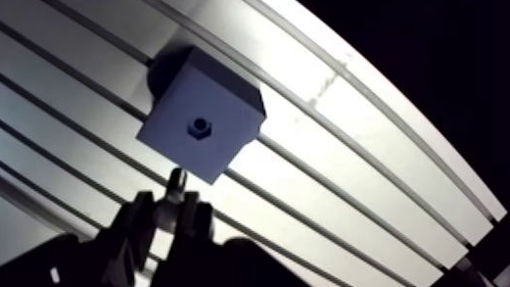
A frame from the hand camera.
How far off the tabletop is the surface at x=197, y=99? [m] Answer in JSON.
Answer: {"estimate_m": 0.071}
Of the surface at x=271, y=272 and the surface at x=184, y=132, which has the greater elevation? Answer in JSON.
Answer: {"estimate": "surface at x=271, y=272"}
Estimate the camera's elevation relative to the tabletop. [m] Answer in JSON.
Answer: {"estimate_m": 0.336}
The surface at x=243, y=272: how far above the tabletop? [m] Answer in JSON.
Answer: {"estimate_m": 0.247}
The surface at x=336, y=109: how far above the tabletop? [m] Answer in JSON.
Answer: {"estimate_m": 0.000}
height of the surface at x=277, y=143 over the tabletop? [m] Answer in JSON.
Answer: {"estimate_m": 0.000}
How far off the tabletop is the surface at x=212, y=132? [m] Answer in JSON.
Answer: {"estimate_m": 0.071}
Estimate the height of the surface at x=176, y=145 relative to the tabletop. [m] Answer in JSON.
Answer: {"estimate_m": 0.071}
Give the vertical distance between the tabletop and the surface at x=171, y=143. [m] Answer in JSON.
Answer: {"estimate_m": 0.071}
